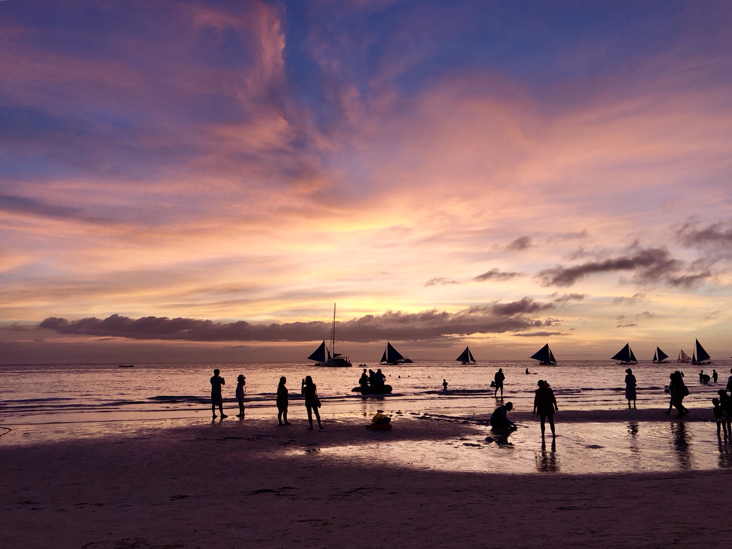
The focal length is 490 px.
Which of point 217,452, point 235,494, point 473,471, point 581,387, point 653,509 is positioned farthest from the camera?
point 581,387

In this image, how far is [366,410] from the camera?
2934 cm

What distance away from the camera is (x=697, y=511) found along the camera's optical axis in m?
8.39

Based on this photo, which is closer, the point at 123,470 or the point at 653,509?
the point at 653,509

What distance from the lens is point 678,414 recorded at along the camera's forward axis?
23.7 m

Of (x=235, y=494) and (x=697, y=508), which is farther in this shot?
(x=235, y=494)

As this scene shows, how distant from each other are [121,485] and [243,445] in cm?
539

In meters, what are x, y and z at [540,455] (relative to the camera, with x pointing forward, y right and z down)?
(14.39, 5.10, 5.30)

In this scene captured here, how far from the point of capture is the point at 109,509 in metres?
9.58

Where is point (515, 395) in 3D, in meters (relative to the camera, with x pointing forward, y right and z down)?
(43.88, 13.30, 10.82)

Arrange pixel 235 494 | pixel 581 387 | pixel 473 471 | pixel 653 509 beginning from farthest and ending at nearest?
pixel 581 387 → pixel 473 471 → pixel 235 494 → pixel 653 509

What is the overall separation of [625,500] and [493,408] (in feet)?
69.9

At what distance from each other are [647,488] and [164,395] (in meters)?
42.2

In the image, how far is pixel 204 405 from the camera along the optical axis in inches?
1348

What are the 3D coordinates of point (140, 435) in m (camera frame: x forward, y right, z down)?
(19.53, -8.94, 6.39)

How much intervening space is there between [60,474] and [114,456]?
247cm

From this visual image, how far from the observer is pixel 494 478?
11.6m

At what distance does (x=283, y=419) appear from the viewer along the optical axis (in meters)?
24.1

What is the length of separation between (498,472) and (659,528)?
5.03 metres

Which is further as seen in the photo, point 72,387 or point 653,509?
point 72,387

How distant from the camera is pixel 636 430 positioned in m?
19.5

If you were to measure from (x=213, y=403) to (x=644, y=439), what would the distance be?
18.1 m

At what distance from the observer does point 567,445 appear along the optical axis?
16.1 meters
